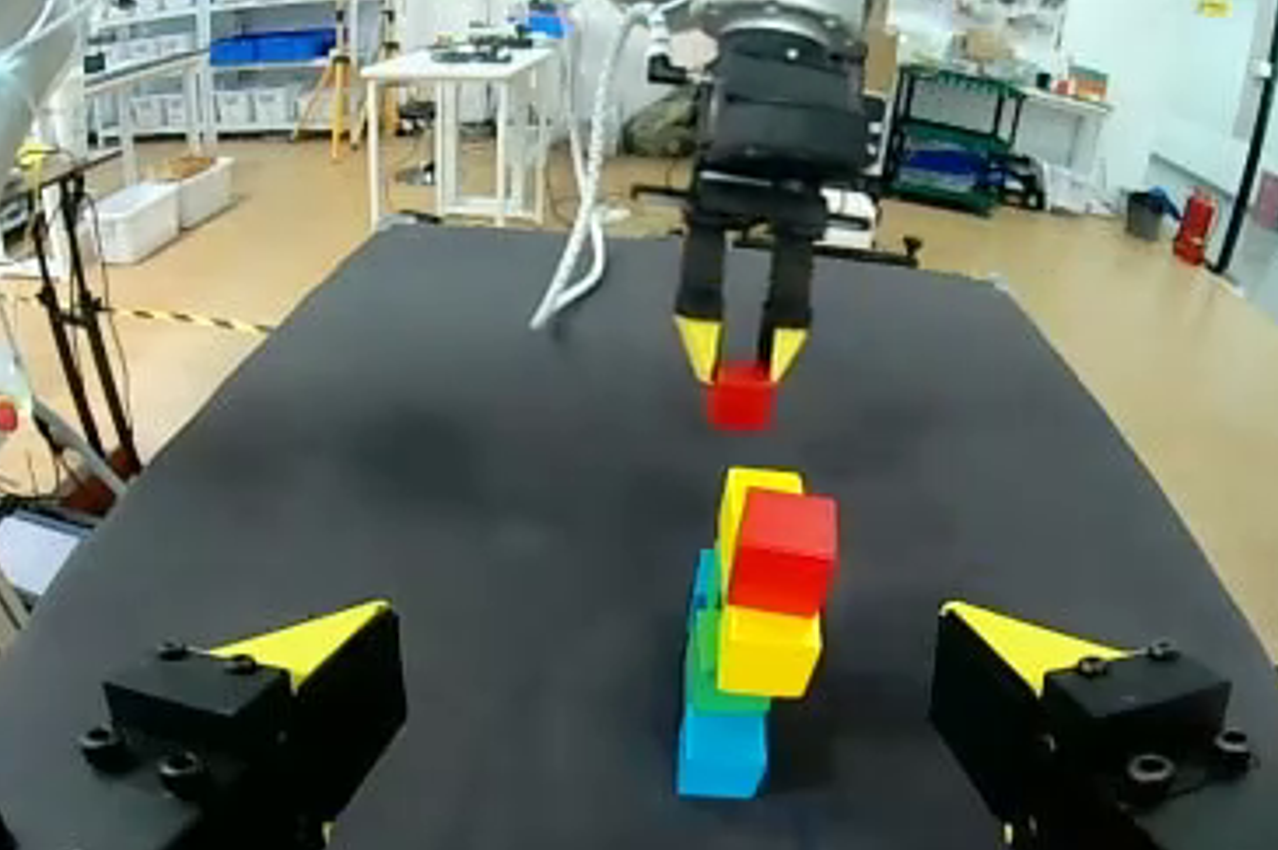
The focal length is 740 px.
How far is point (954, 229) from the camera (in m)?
3.576
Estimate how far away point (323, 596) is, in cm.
31.2
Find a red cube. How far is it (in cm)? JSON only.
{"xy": [786, 540], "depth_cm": 22.2}
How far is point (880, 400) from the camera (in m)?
0.532
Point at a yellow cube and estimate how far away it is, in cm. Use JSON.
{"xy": [768, 652], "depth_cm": 22.6}
